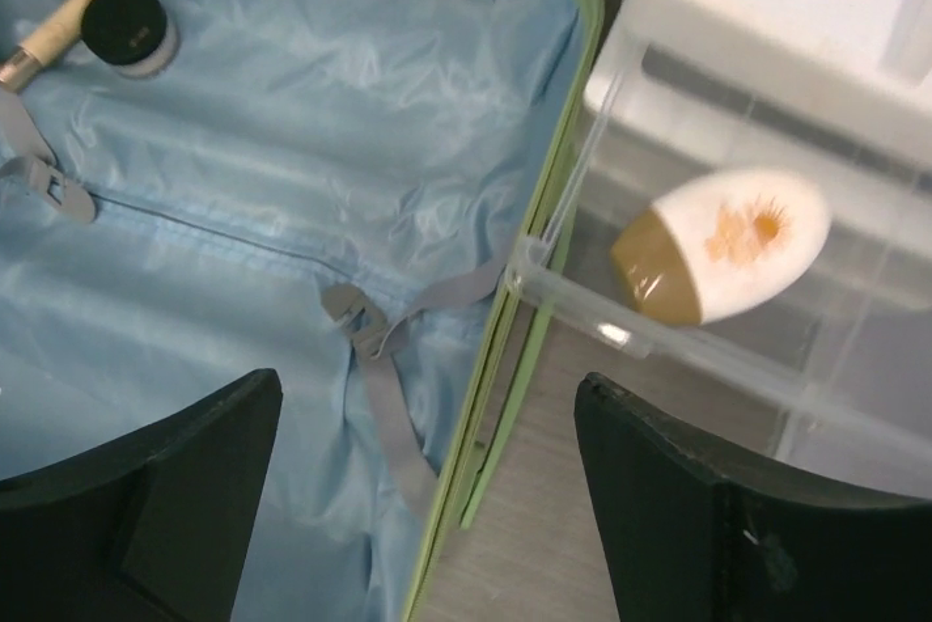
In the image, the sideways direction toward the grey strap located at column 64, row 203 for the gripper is left.
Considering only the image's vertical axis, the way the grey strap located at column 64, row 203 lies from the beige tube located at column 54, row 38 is down.
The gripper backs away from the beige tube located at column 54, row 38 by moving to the right.
